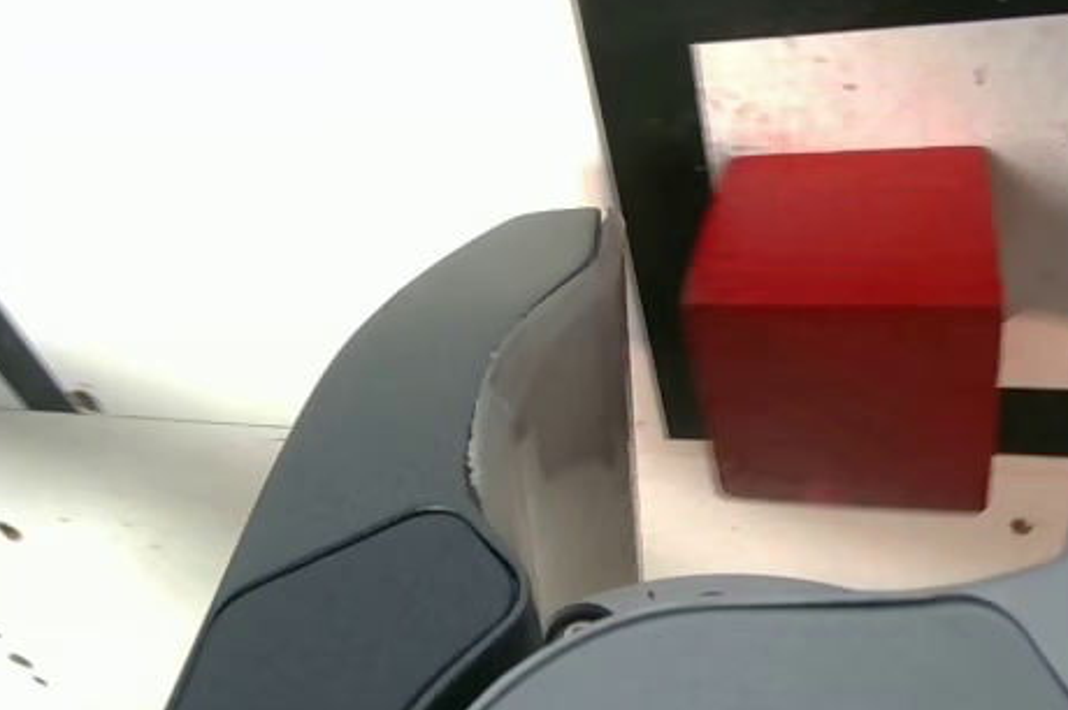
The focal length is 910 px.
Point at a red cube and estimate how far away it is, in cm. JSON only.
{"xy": [843, 281], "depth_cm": 11.8}
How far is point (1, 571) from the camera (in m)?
0.333
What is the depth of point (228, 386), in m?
0.227
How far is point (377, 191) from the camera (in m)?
0.176
